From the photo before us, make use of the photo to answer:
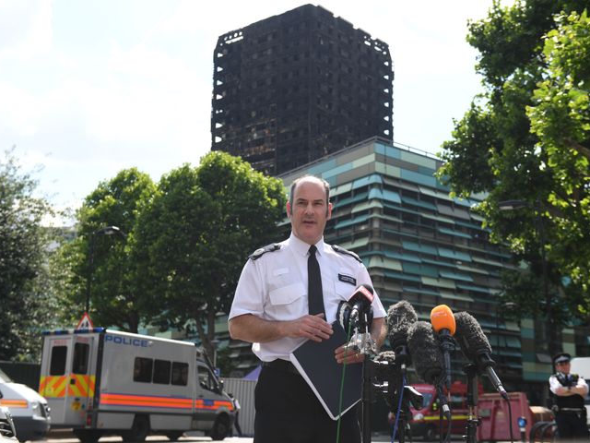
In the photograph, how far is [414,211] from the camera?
141 feet

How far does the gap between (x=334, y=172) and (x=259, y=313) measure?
41896mm

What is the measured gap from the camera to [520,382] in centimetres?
4734

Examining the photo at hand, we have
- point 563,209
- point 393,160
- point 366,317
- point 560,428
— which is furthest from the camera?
point 393,160

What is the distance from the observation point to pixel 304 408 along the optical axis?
311cm

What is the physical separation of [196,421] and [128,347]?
3.87m

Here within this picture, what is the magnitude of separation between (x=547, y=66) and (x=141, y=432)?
55.4 ft

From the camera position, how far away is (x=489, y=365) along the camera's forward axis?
175 inches

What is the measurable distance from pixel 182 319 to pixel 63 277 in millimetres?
12657

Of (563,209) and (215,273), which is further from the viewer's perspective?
(215,273)

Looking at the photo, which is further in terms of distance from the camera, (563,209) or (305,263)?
(563,209)

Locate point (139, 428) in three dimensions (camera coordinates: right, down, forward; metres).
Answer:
(-4.35, 5.80, 19.95)

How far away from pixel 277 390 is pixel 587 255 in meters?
18.2

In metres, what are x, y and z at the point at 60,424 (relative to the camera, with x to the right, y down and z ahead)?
(-6.08, 5.25, 18.50)

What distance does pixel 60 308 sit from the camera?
26.7 m

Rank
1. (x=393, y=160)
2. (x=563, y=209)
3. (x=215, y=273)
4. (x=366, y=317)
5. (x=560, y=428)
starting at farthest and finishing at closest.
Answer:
(x=393, y=160), (x=215, y=273), (x=563, y=209), (x=560, y=428), (x=366, y=317)

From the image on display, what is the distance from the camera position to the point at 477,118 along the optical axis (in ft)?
80.8

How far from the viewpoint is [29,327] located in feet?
81.0

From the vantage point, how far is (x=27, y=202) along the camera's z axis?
25.0m

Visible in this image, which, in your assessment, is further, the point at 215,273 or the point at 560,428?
the point at 215,273

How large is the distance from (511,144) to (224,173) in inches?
825

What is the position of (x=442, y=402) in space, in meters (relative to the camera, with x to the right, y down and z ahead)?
(0.84, 1.03, 4.03)

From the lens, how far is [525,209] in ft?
71.9
